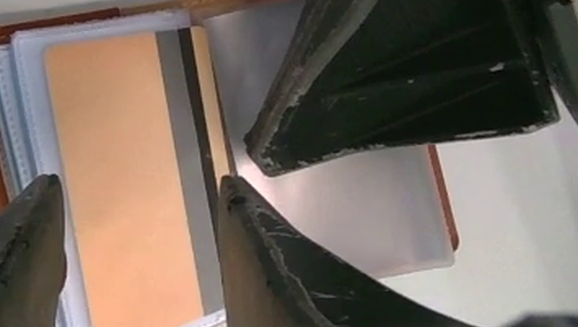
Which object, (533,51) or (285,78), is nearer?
(533,51)

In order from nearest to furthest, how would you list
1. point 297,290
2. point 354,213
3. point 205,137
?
1. point 297,290
2. point 205,137
3. point 354,213

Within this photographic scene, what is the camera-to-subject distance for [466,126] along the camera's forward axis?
7.64 inches

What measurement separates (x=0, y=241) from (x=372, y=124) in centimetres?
12.3

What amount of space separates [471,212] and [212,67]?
157mm

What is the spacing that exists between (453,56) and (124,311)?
110mm

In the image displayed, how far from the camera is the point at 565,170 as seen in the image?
0.39 meters

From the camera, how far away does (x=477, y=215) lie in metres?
0.33

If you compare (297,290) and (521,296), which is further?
(521,296)

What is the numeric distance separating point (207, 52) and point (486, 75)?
79mm

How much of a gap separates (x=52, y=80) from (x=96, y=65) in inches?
0.56

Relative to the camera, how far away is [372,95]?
0.632 ft

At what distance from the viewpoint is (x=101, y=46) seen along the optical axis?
0.19 meters

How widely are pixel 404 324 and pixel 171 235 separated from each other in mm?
135

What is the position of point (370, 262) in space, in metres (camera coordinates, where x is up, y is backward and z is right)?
(-0.031, -0.238, 0.024)

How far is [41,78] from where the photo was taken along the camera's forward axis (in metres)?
0.17

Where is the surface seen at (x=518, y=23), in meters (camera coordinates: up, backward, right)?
(0.031, -0.162, 0.049)

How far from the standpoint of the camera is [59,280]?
0.439 feet

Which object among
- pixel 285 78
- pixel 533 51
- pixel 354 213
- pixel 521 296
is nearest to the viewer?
pixel 533 51

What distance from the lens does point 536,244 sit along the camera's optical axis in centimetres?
36.3

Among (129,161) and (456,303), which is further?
(456,303)

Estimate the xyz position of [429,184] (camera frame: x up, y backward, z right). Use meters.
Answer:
(-0.006, -0.242, 0.044)

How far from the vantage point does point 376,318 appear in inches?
3.11
